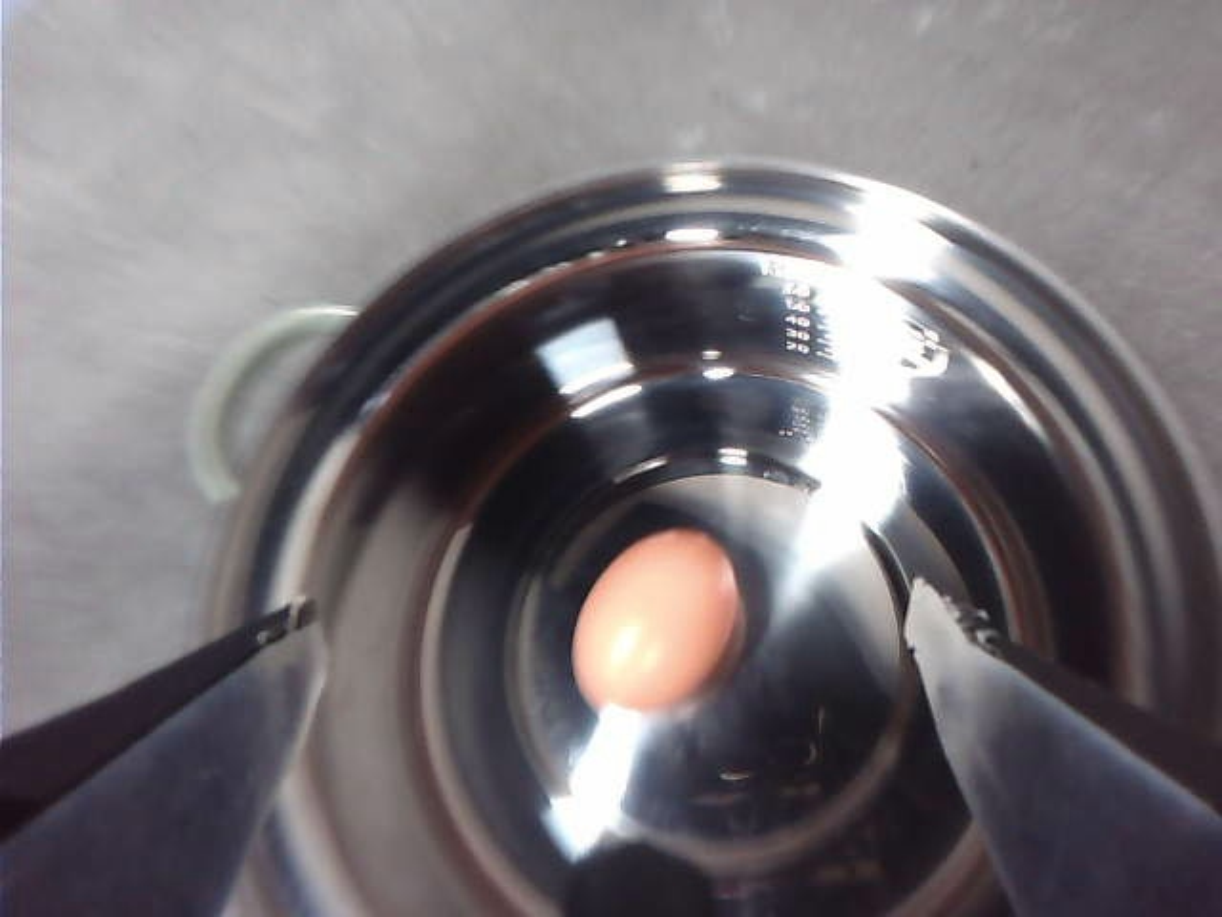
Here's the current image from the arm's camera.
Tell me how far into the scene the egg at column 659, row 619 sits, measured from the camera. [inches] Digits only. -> 9.7
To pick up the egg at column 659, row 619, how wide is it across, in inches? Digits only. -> 2.0
